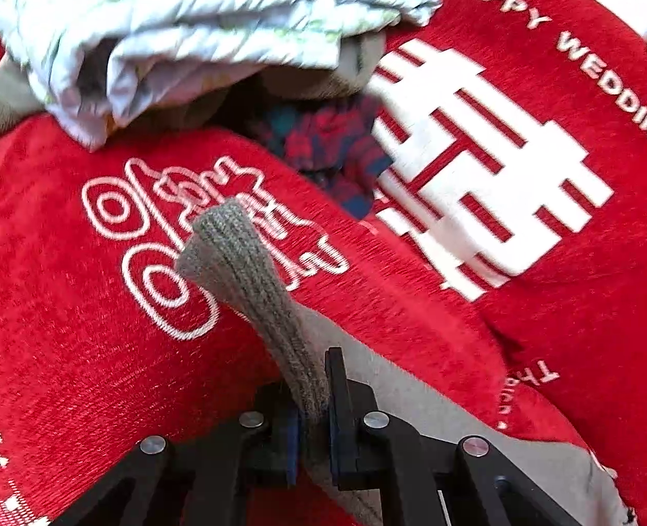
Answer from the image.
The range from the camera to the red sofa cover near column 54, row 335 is 129 millimetres.
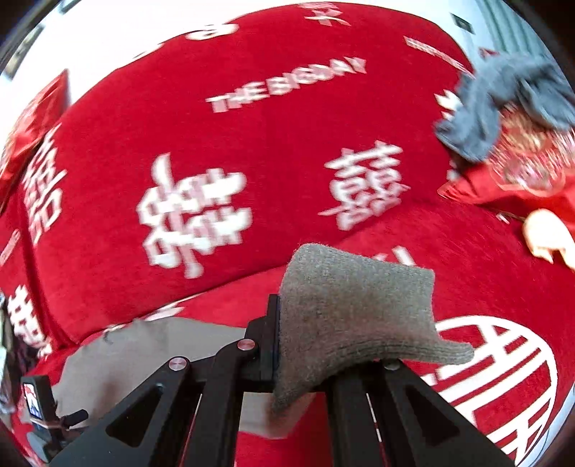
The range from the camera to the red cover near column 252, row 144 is 334 millimetres.
